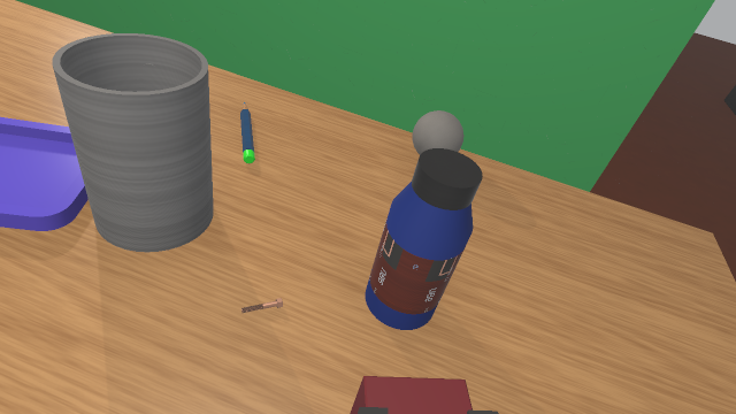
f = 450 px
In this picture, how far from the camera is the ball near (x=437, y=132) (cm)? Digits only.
35.7
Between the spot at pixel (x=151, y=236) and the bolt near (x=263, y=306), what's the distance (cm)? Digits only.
7.5
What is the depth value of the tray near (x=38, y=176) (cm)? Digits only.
28.1
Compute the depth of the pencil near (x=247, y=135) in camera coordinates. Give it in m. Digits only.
0.350
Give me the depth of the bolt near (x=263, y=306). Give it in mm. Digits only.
240
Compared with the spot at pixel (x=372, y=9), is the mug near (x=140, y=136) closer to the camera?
yes
